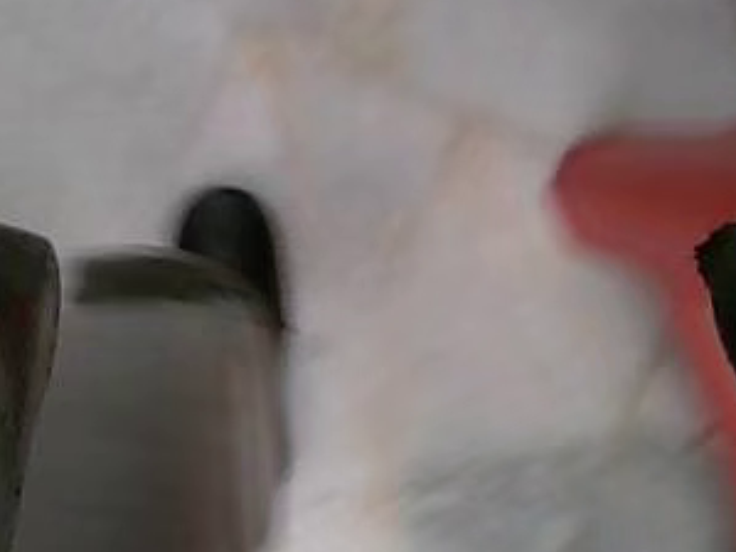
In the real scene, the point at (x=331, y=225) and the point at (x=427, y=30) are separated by 0.14 m, point to point.
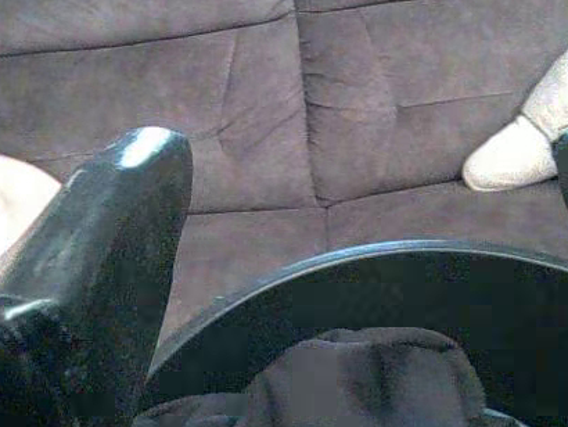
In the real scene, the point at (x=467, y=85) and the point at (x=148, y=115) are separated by 0.53 m, point to point.
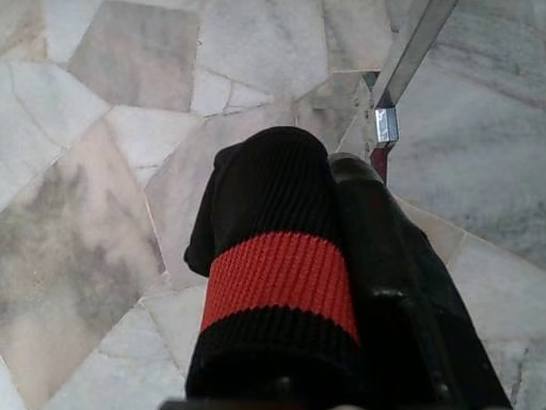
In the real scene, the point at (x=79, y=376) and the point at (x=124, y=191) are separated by 0.31 m, point to point.
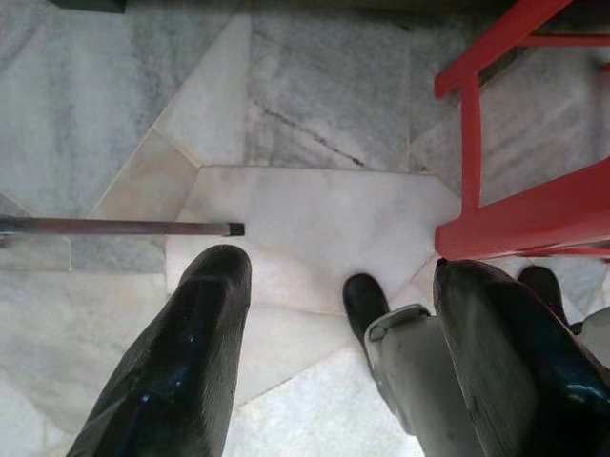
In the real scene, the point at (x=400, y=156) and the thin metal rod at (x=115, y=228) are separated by 0.46 m, point to point.
